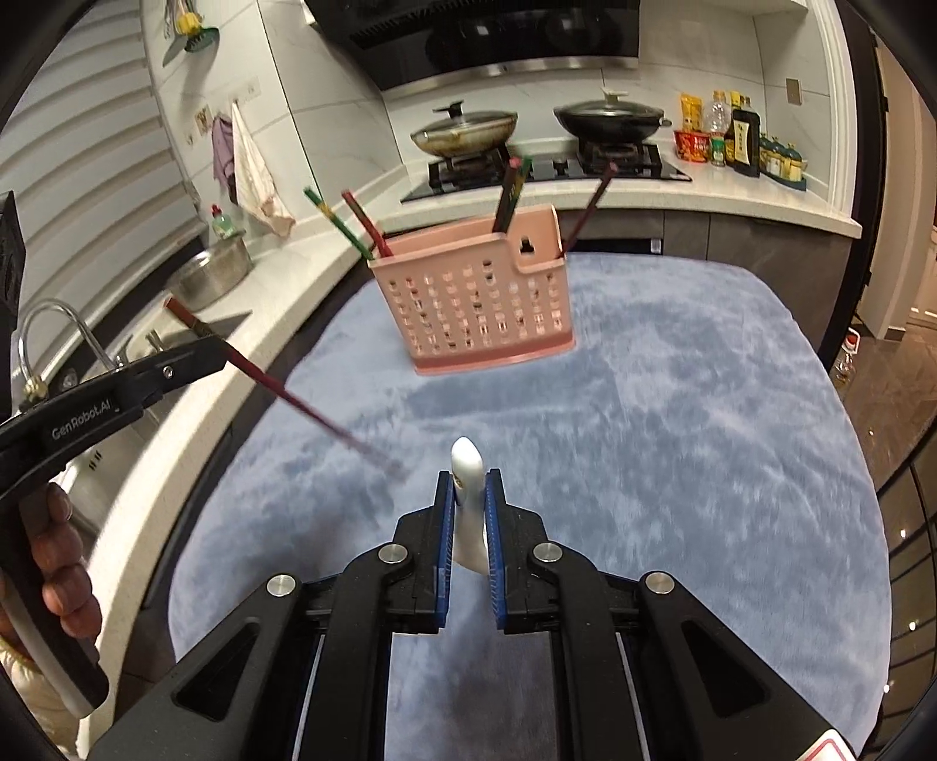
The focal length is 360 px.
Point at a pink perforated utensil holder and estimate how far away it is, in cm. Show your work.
Pixel: (473, 297)
Edge pixels: (391, 310), (566, 276)
Size in pixels = sqrt((566 - 391)**2 + (310 - 276)**2) = 178 px
Actual size ~ 18.0 cm
Depth = focal length * actual size / size in pixels = 360 * 18.0 / 178 = 36.4 cm
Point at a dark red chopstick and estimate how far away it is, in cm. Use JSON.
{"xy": [613, 167], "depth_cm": 22.6}
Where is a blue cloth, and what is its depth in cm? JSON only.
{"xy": [691, 442], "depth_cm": 26.2}
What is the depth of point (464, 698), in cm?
17.4
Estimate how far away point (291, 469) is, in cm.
34.8
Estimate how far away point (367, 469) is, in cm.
32.9
